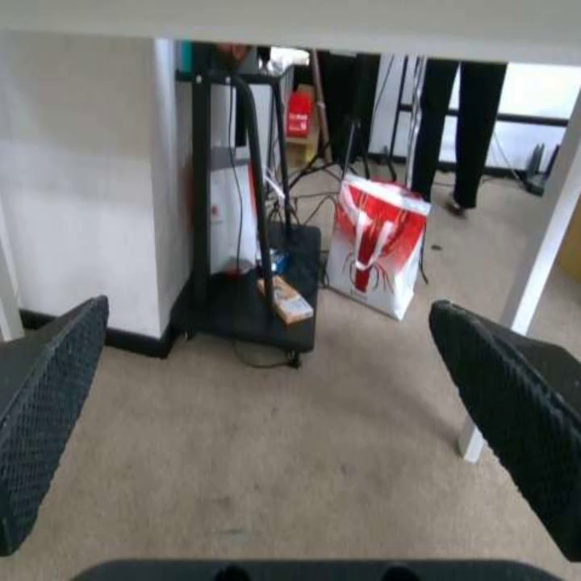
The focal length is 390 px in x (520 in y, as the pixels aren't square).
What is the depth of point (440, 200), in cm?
221.0
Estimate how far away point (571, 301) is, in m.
1.459
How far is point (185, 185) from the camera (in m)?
1.137
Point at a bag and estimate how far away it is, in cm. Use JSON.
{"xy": [378, 231], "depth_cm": 124.7}
